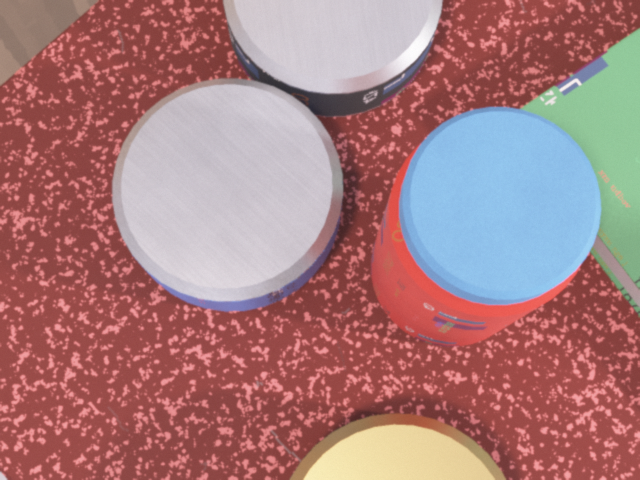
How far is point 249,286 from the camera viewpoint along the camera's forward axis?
1.133 ft

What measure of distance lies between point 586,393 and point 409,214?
0.144 m

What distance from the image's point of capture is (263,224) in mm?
350

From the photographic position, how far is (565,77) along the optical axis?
0.400m

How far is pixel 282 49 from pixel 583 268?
14.6cm

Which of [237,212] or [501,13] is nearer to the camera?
[237,212]

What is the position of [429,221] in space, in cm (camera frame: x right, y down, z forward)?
(3.1, -0.5, 27.0)

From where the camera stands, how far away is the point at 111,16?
0.403m

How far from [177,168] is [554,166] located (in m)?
0.143

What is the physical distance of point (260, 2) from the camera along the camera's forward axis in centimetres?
36.8

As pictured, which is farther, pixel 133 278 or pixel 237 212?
pixel 133 278

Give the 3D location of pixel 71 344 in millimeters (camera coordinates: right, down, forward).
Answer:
(-96, 40, 375)

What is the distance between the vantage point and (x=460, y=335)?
1.095ft

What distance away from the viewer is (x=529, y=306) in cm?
28.5

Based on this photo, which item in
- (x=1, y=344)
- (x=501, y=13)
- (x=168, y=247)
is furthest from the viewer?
(x=501, y=13)

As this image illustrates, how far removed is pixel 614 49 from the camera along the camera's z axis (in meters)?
0.382

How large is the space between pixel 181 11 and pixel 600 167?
182mm
